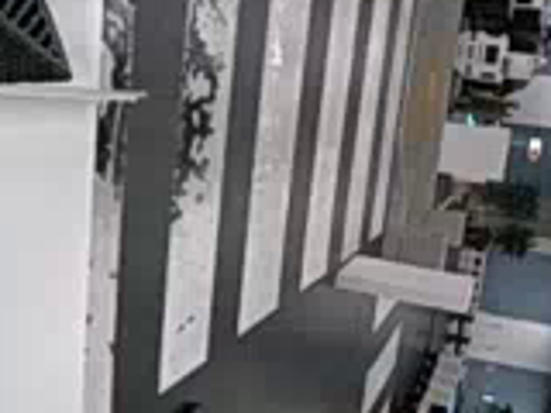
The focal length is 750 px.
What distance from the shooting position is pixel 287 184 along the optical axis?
367.8cm

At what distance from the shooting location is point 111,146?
2109mm

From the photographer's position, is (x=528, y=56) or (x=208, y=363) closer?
(x=208, y=363)

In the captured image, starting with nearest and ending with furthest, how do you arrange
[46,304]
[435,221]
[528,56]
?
[46,304] → [435,221] → [528,56]

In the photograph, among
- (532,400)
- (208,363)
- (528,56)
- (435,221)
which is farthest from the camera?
(532,400)

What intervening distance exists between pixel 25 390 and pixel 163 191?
1.861 m

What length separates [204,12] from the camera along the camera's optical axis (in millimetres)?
2540

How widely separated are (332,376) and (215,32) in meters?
3.380

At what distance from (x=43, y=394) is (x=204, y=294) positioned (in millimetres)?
2278

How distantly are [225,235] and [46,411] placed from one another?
2.378 metres

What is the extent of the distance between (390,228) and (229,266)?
3851 millimetres

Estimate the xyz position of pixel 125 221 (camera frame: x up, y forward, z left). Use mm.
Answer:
(-50, 2239, 434)

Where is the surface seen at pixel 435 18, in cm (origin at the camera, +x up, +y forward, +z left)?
(170.1, 688.2, -146.9)

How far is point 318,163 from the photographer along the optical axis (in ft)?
13.489

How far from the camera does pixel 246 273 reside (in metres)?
3.293

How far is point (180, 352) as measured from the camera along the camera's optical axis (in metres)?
2.743

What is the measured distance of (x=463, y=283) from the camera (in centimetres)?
513.2

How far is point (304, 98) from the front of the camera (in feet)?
12.172

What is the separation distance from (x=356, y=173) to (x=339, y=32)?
1.231 metres

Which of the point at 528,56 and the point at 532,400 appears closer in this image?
the point at 528,56

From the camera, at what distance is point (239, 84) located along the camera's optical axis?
9.511 feet

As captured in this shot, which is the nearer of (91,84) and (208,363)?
(91,84)

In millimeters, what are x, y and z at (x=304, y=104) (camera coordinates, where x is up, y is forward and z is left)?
(491, 3722, -151)
